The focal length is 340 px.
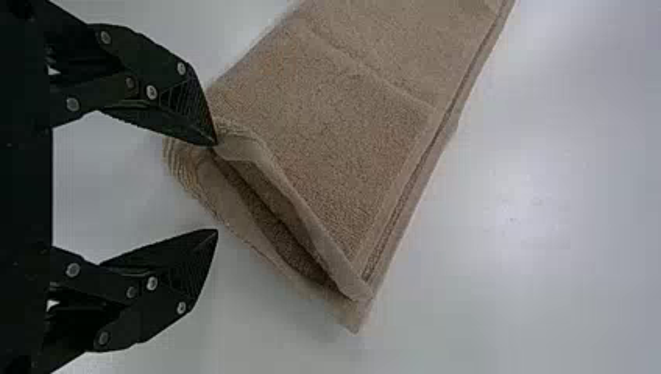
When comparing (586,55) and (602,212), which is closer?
(602,212)

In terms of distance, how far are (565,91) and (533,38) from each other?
0.081 m

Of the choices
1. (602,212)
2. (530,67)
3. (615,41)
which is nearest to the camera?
(602,212)

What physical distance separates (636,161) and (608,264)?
0.449 feet

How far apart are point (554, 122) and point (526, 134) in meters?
0.045

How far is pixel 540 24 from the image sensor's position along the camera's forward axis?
43.1 cm

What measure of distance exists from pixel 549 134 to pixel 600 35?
0.229 meters

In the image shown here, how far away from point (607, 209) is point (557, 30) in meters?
0.251

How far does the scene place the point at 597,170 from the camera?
0.347 m

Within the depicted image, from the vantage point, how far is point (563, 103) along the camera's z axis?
1.241 ft

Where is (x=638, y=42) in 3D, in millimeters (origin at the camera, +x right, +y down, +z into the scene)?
(429, -202, 477)

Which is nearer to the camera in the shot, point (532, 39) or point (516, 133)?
point (516, 133)

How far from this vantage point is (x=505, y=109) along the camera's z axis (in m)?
0.359

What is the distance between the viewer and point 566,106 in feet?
1.238

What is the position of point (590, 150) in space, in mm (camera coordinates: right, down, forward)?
(271, -38, 357)

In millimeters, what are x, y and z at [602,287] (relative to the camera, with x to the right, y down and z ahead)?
(237, 90, 297)

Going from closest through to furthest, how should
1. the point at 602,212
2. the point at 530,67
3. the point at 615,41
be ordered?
the point at 602,212 < the point at 530,67 < the point at 615,41

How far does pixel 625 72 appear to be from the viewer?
1.420ft

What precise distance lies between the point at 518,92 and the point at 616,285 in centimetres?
21.1

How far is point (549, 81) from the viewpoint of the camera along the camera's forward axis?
1.275 feet

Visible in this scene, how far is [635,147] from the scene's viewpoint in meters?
0.373

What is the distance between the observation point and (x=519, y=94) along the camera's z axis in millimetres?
371
